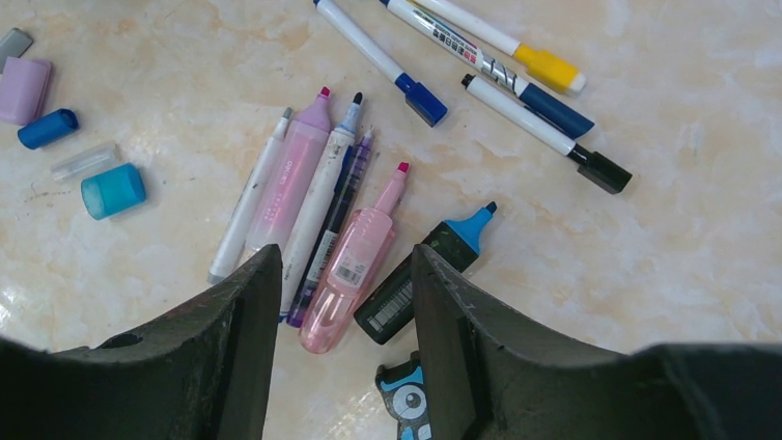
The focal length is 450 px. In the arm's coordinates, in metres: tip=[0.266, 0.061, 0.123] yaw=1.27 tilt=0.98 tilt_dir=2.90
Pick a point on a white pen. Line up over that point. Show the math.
White pen: at (225, 245)
Spot straight below the gripper: (365, 250)
Gap right in the picture ~ -0.081 m
Gap up in the picture ~ 0.002 m
Picture right, in the arm's axes = (cos(yaw), sin(yaw)) = (cos(1.27), sin(1.27)) = (0.296, 0.955)
Picture up, in the arm's axes = (-sin(yaw), cos(yaw)) = (-0.955, 0.296)
Move = gap right * picture right + gap up * picture up = -0.081 * (0.296, 0.955) + 0.002 * (-0.955, 0.296) = (-0.026, -0.077) m
Goal = tip + move = (0.266, 0.061) + (-0.026, -0.077) = (0.240, -0.016) m
Length of the move = sqrt((-0.026)**2 + (-0.077)**2) = 0.081 m
Lined up before the move (within 0.02 m)? 0.081 >= 0.02, so no
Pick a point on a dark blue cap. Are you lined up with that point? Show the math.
Dark blue cap: at (55, 126)
Spot straight below the gripper: (365, 250)
Gap right in the picture ~ -0.190 m
Gap up in the picture ~ 0.073 m
Picture right, in the arm's axes = (cos(yaw), sin(yaw)) = (cos(1.27), sin(1.27)) = (0.296, 0.955)
Picture up, in the arm's axes = (-sin(yaw), cos(yaw)) = (-0.955, 0.296)
Move = gap right * picture right + gap up * picture up = -0.190 * (0.296, 0.955) + 0.073 * (-0.955, 0.296) = (-0.126, -0.160) m
Goal = tip + move = (0.266, 0.061) + (-0.126, -0.160) = (0.140, -0.099) m
Length of the move = sqrt((-0.126)**2 + (-0.160)**2) = 0.204 m
Lined up (within 0.02 m)? 0.204 >= 0.02, so no
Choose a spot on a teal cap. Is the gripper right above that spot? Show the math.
Teal cap: at (112, 190)
Spot straight below the gripper: (365, 250)
Gap right in the picture ~ -0.151 m
Gap up in the picture ~ 0.034 m
Picture right, in the arm's axes = (cos(yaw), sin(yaw)) = (cos(1.27), sin(1.27)) = (0.296, 0.955)
Picture up, in the arm's axes = (-sin(yaw), cos(yaw)) = (-0.955, 0.296)
Move = gap right * picture right + gap up * picture up = -0.151 * (0.296, 0.955) + 0.034 * (-0.955, 0.296) = (-0.077, -0.134) m
Goal = tip + move = (0.266, 0.061) + (-0.077, -0.134) = (0.189, -0.073) m
Length of the move = sqrt((-0.077)**2 + (-0.134)**2) = 0.155 m
Lined up (within 0.02 m)? 0.155 >= 0.02, so no
